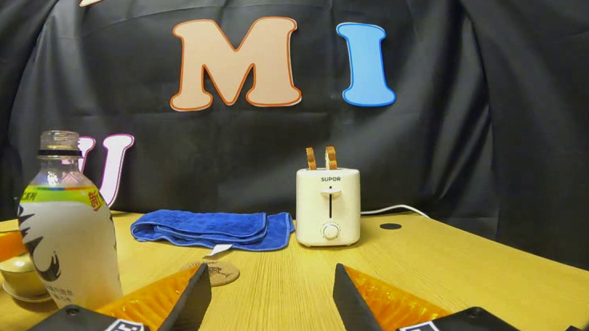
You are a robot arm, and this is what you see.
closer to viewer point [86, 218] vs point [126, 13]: point [86, 218]
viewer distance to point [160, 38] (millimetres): 513
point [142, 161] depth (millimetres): 556
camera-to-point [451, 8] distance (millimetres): 511
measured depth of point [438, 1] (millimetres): 515
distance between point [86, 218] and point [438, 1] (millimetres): 894
